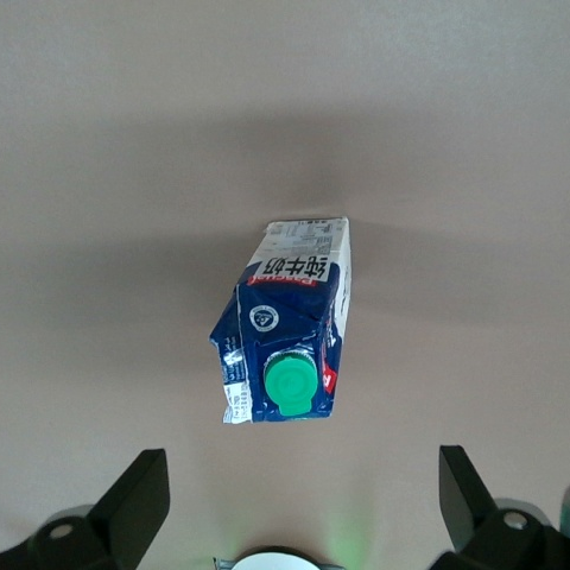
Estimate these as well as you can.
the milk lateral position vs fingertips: left 1.4 centimetres
